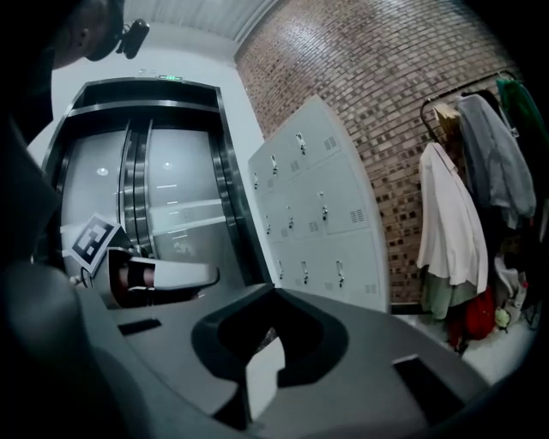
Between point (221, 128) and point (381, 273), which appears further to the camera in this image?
point (221, 128)

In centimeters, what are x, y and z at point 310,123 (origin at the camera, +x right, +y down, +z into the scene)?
(24.1, -62.4, 72.6)

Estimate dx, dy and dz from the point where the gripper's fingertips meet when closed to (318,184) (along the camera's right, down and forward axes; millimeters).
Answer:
(285, -259, 670)

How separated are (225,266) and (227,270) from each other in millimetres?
48

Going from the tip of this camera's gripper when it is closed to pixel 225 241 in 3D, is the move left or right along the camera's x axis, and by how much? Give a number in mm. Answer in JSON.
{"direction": "left", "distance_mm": 473}

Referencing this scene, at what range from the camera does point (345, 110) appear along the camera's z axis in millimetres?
866

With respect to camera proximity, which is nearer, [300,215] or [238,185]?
[300,215]

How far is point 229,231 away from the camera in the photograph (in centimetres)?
126.1

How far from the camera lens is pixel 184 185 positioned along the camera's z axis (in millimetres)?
1092

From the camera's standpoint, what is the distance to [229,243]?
1.230 m

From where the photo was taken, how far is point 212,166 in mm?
1315

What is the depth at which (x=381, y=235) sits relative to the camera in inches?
28.66

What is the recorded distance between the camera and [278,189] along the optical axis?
1044 mm

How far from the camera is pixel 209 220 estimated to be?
117.0 cm

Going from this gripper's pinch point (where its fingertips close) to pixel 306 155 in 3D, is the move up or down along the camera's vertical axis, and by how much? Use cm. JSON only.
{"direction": "up", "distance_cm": 46.5}

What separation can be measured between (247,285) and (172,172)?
1346mm

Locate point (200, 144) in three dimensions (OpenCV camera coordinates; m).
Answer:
(-0.866, -0.857, 1.277)

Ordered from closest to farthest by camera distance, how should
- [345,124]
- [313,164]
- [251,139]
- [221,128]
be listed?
[313,164]
[345,124]
[221,128]
[251,139]

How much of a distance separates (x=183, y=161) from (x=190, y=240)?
817 mm

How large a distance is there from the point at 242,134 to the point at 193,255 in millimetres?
1486

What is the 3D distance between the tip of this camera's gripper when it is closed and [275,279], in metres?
1.224

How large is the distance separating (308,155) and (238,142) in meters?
0.981

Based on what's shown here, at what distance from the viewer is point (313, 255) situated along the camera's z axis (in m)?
0.886

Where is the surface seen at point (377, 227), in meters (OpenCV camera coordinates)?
(0.564, 0.055, 0.602)

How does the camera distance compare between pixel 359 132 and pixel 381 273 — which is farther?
pixel 359 132

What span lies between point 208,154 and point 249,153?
48.1 cm

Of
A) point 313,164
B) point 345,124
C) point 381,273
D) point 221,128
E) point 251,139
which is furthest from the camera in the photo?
point 251,139
